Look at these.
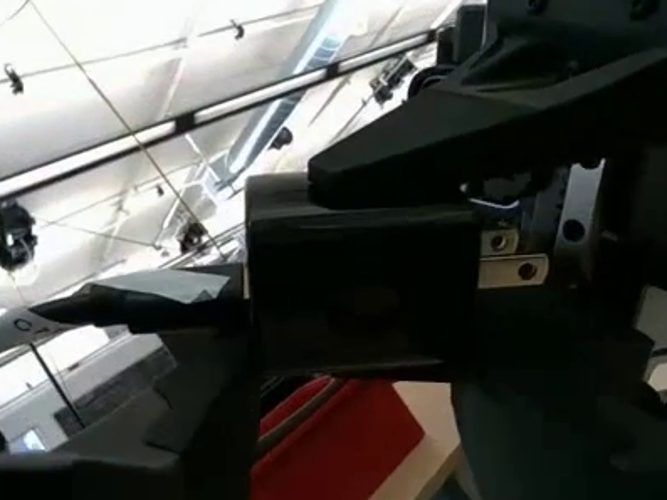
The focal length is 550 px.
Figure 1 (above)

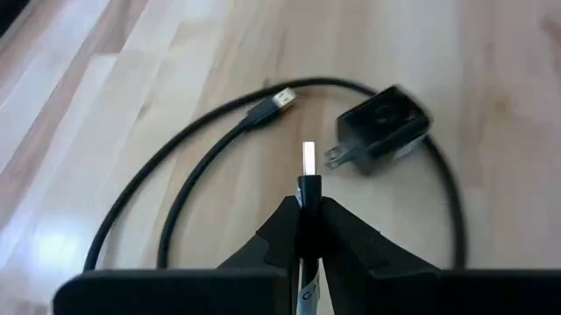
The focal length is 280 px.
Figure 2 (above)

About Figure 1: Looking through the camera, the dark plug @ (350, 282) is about 0.10 m away.
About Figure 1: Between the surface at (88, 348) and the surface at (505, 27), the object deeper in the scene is the surface at (88, 348).
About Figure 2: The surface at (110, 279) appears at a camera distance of 0.03 m.
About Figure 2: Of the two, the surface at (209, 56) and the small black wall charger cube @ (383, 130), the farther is the surface at (209, 56).
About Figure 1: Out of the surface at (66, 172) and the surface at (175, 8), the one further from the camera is the surface at (175, 8).
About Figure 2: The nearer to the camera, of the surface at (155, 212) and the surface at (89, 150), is the surface at (155, 212).
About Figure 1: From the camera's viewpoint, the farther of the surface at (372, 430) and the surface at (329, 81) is the surface at (329, 81).
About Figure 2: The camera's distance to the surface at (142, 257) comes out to 0.17 m.
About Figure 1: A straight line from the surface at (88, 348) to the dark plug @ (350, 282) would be 4.84 m long.
